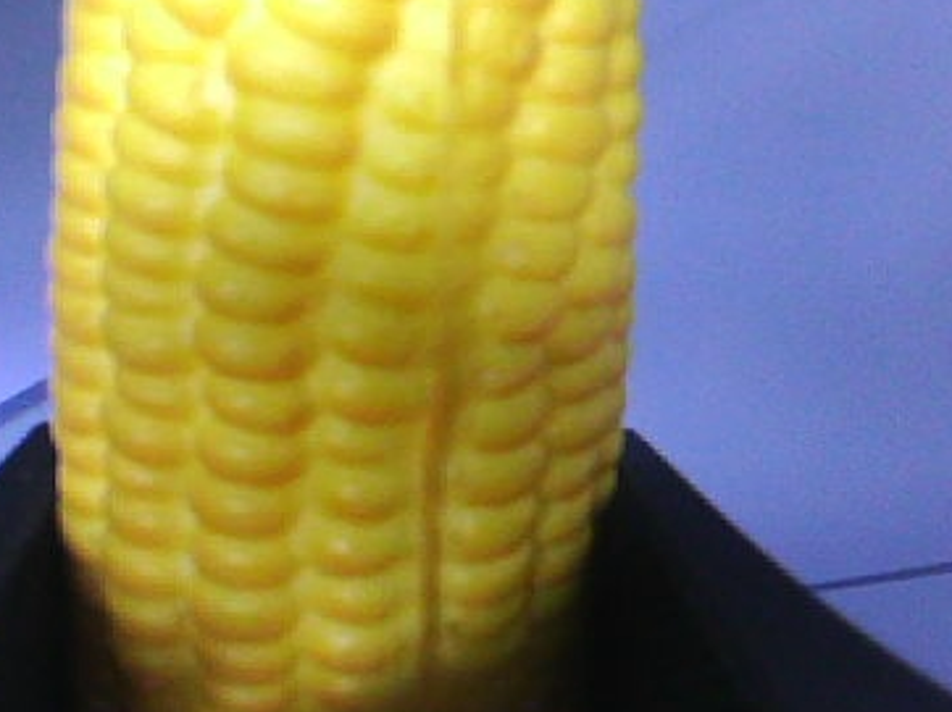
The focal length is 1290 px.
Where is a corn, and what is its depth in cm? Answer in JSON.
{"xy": [351, 109], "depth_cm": 8.3}
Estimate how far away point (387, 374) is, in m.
0.09
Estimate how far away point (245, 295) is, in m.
0.09
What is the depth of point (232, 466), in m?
0.09
